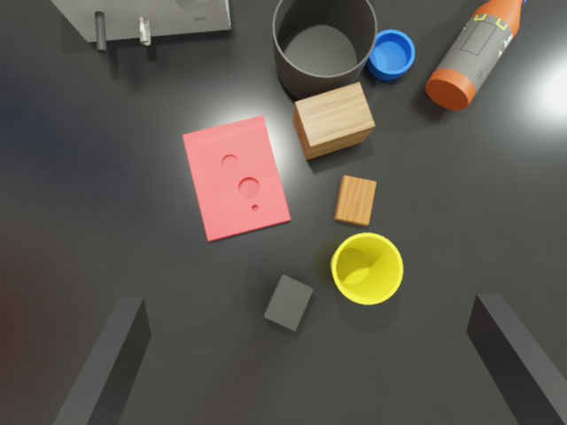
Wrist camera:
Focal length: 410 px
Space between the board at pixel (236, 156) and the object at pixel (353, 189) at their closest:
0.050 metres
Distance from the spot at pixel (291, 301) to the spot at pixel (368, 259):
0.101 metres
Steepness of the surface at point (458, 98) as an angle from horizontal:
90 degrees
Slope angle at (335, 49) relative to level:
0 degrees
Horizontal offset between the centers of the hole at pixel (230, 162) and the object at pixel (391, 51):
0.225 metres
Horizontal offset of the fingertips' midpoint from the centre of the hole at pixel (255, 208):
0.078 metres
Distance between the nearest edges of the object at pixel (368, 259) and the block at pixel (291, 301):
0.025 metres
